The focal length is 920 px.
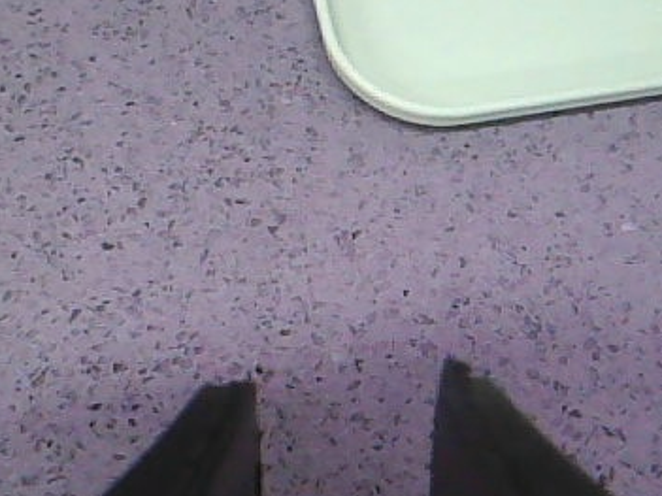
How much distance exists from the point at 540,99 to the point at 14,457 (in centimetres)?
16.7

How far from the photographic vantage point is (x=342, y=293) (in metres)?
0.247

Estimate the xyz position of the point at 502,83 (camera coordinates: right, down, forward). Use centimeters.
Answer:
(5.1, -4.9, 27.5)

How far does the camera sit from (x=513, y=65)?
279 mm

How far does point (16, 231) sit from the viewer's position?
249 mm

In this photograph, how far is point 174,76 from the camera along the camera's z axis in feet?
0.892

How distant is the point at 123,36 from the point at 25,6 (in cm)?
3.1

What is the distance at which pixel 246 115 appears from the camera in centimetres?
26.8

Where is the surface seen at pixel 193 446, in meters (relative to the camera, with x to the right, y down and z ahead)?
(-0.015, 0.021, 0.099)

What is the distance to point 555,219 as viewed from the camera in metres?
0.260

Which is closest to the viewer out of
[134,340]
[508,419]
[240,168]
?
[508,419]

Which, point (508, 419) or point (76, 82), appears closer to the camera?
point (508, 419)

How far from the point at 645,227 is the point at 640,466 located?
67mm

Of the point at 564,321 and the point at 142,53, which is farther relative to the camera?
the point at 142,53

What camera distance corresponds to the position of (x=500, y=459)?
0.094 meters

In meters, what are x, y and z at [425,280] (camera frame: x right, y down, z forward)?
(0.026, 0.009, 0.250)

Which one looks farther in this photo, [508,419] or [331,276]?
[331,276]

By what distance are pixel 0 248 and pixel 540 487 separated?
193 mm

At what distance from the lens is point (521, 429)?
4.01 inches

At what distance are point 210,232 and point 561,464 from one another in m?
0.170

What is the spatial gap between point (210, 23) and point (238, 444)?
0.652 ft

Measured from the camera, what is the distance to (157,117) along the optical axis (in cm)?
26.6

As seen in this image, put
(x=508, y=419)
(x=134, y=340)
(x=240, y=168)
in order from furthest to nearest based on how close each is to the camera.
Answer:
(x=240, y=168)
(x=134, y=340)
(x=508, y=419)
